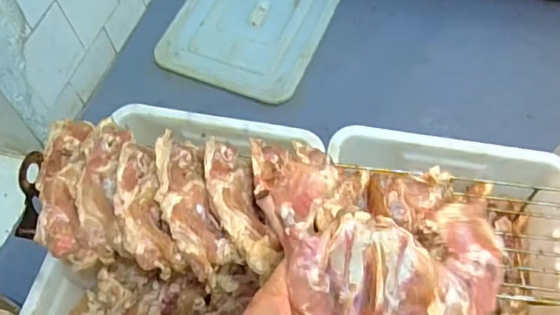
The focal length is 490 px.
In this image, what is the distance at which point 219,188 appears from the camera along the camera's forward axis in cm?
54.3

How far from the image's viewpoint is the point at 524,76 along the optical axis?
1026mm

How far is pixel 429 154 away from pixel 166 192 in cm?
38.3

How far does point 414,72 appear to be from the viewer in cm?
102.8

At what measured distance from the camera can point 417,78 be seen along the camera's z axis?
1.021m

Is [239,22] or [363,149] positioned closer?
[363,149]

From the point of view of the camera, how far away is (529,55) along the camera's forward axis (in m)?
1.048

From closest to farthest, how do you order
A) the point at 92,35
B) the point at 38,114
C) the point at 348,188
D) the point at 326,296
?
the point at 326,296 → the point at 348,188 → the point at 38,114 → the point at 92,35

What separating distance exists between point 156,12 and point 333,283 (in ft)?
3.027

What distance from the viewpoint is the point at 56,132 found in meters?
0.618

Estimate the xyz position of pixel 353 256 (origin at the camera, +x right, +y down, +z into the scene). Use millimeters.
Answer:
(58, 78, 394)

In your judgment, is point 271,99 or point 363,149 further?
point 271,99

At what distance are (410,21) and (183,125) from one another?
612mm

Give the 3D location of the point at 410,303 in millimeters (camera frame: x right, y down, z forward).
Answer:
(104, 116, 399)

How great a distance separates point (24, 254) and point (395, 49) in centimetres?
84.4

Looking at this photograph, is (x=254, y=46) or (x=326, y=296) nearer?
(x=326, y=296)

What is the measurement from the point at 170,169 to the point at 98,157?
0.104m

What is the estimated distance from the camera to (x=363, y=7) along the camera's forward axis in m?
1.097

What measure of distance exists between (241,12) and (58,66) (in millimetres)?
425

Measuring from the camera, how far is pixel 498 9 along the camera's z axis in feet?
3.633

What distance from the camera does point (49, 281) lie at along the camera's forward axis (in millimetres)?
630

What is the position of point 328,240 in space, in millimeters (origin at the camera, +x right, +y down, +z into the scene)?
(38, 66, 391)

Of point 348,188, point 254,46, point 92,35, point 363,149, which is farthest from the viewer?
point 254,46
